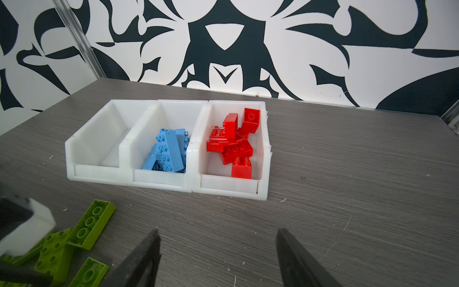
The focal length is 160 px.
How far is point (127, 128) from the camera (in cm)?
43.2
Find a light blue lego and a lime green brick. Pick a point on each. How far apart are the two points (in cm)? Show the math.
Light blue lego: pixel (166, 139), depth ≈ 28.8 cm
Lime green brick: pixel (86, 231), depth ≈ 23.9 cm
Difference across the image ≈ 16.6 cm
Depth difference = 28.8 − 23.9 = 4.9 cm
Straight-line distance = √(difference across the image² + depth difference²) = √(16.6² + 4.9²) = 17.3 cm
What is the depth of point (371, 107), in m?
0.455
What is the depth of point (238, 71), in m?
0.528
